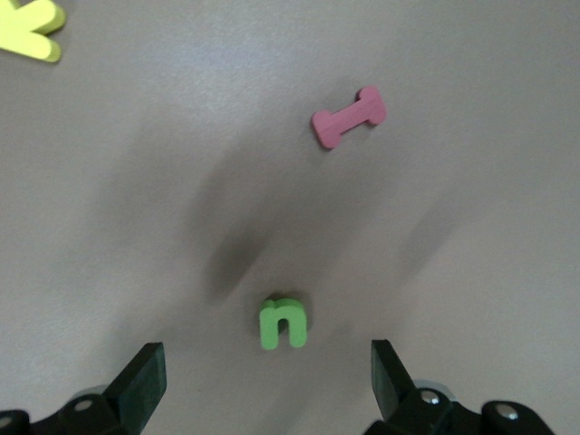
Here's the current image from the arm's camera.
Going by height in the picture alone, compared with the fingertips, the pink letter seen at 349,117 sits higher.
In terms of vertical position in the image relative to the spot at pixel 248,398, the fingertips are further up.
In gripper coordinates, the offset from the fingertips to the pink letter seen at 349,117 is 4 cm right, 10 cm up and 0 cm forward.
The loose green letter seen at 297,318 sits 2 cm from the gripper's fingertips.
